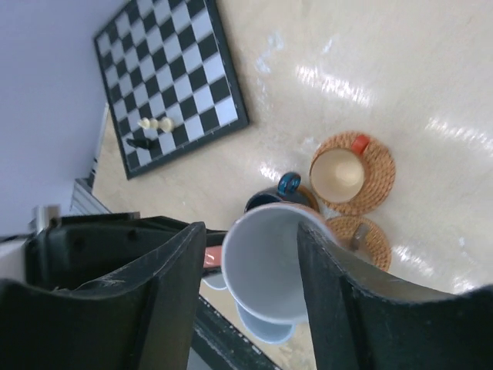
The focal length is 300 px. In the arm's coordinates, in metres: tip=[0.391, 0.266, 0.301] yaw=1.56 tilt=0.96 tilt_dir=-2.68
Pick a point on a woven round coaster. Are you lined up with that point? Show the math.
Woven round coaster: at (379, 183)
Going straight down, the gripper lands at: (285, 216)
Gap right in the image ≈ 0.009 m
Gap up in the image ≈ 0.013 m
Image right, in the arm's axes = (cos(yaw), sin(yaw)) = (cos(1.56), sin(1.56)) = (0.011, 1.000)
Image up, in the arm's axes = (-sin(yaw), cos(yaw)) = (-1.000, 0.011)
Move = gap right * image right + gap up * image up = 0.009 * (0.011, 1.000) + 0.013 * (-1.000, 0.011) = (-0.013, 0.009) m
New position = tip + move = (0.391, 0.266) + (-0.013, 0.009) = (0.378, 0.275) m
Length of the move = sqrt((-0.013)^2 + 0.009^2) = 0.016 m
Lined up (within 0.02 m)? 0.016 < 0.02, so yes
